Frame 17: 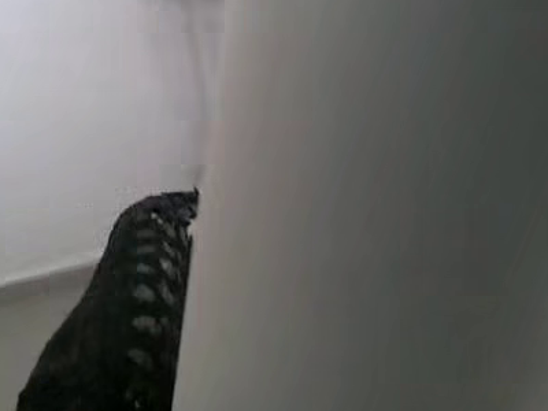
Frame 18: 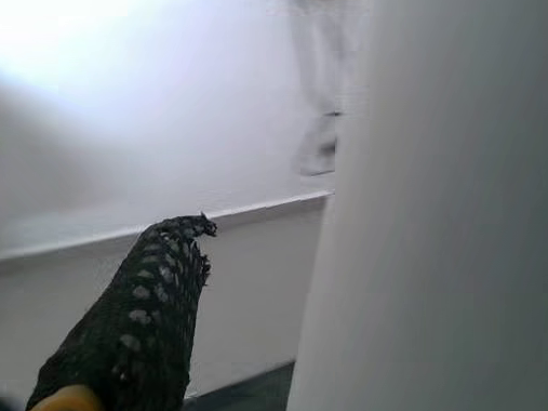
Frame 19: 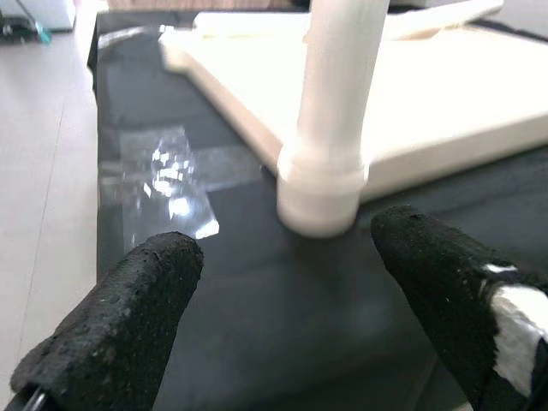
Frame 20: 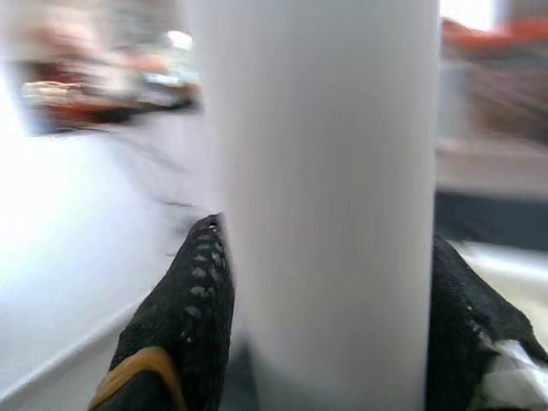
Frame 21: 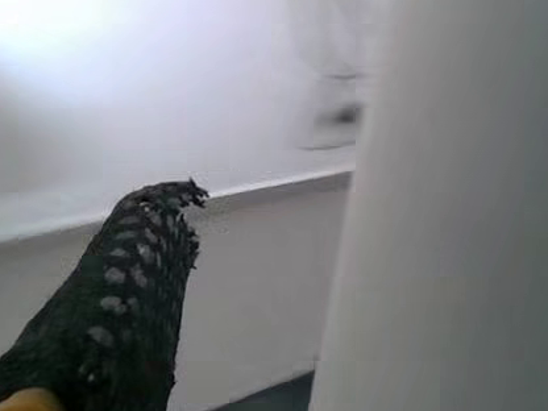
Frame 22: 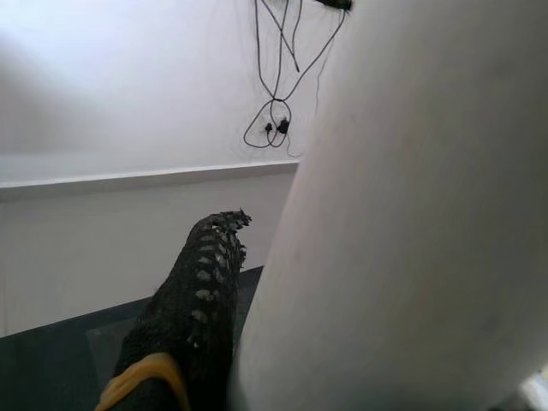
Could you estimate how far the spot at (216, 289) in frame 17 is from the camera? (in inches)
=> 2.5
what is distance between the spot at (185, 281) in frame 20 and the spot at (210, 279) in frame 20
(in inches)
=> 0.2
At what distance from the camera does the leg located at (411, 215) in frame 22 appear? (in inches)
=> 1.8
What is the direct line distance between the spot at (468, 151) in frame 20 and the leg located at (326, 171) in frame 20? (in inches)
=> 37.6
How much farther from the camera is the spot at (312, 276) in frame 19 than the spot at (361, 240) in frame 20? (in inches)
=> 5.8
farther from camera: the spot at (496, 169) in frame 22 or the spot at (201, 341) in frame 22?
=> spot at (201, 341) in frame 22
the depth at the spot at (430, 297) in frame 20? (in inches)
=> 2.5
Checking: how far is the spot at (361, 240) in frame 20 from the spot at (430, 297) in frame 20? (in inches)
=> 0.8
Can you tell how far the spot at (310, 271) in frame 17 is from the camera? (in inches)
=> 2.2
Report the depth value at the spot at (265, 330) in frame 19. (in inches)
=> 6.8
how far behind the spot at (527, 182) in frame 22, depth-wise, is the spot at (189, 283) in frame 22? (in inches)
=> 1.0
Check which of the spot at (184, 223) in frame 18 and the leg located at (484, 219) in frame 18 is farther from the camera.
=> spot at (184, 223) in frame 18
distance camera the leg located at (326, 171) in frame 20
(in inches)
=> 2.1
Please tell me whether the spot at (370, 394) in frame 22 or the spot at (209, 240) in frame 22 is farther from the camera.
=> spot at (209, 240) in frame 22
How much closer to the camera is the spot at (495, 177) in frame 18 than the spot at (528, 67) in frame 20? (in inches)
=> 29.6
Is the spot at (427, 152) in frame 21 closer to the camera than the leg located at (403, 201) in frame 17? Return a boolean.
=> False
